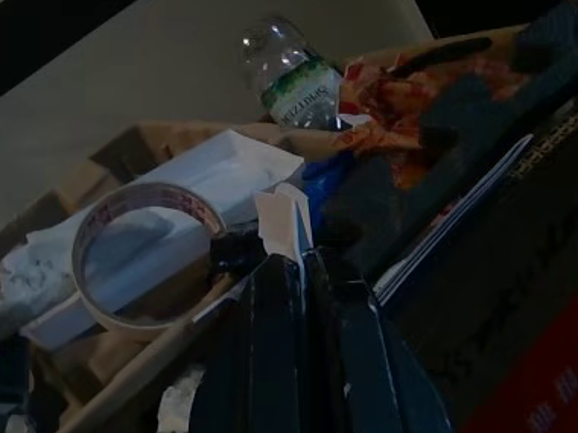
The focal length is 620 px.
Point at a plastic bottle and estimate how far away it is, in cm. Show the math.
Pixel: (291, 82)
Opposite edges: (266, 109), (317, 55)
Size in the image = √((317 − 266)² + (109 − 55)²) = 74 px
Real size ≈ 6.2 cm
Depth = focal length × real size ÷ size in the image = 620 × 6.2 ÷ 74 = 51.9 cm
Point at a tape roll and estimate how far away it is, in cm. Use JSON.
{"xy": [145, 251], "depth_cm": 32.7}
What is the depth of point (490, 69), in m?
0.288
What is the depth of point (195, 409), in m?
0.075
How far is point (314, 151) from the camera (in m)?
0.382
